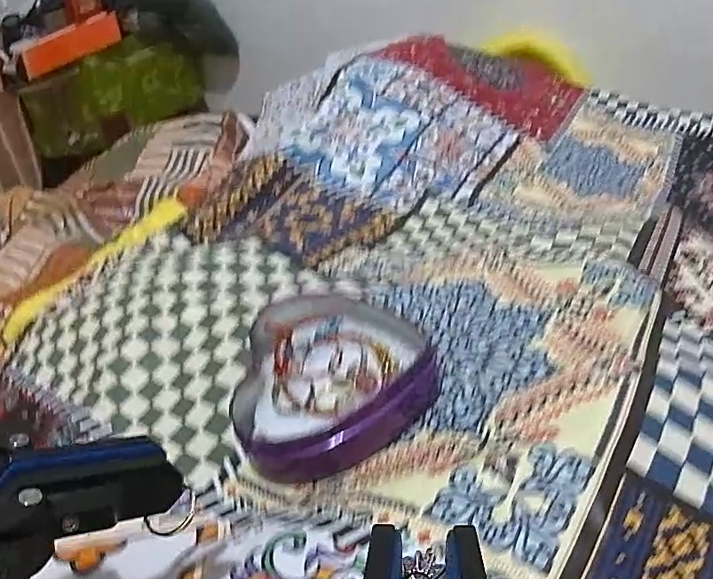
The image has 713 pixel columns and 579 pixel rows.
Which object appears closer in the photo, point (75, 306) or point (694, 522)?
point (694, 522)

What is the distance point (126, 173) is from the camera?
103.1cm

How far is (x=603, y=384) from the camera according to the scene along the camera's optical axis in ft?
0.738

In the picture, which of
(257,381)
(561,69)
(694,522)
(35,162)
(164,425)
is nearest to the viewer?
(694,522)

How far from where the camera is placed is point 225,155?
992 mm

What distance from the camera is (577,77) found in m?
1.220

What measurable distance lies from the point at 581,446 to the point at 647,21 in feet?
4.090

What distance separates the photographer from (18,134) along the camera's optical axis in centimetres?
152.3

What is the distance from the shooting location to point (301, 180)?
521 mm

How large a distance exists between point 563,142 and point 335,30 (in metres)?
1.068

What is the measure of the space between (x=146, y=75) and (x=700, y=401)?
65.07 inches

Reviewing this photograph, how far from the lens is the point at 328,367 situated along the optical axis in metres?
0.269

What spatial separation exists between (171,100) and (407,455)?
1656 millimetres

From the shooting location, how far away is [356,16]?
1393mm

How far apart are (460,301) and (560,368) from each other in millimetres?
85

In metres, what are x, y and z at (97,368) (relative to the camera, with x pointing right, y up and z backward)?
(-0.168, -0.044, -0.324)

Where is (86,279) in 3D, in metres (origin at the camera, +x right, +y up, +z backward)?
(-0.255, 0.021, -0.477)

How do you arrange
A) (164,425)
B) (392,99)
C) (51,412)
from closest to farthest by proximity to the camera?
(164,425)
(51,412)
(392,99)

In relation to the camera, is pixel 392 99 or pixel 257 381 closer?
pixel 257 381

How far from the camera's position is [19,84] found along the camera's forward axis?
4.536 feet

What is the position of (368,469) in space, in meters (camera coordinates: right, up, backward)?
(0.005, -0.081, -0.239)

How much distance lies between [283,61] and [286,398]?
1538mm
